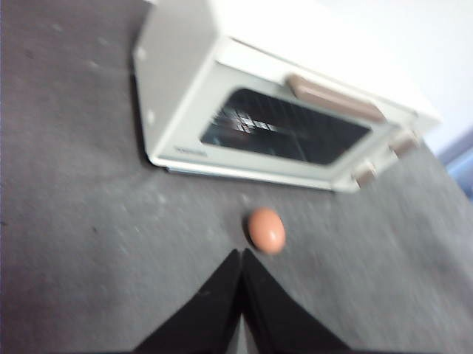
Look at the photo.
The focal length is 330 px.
Prompt: The egg is how far from the camera? No need to be exact. Say it as you would aloud.
Response: sixteen inches

Prompt: Test: the egg width greater than 1 inch? Return a boolean.
Response: true

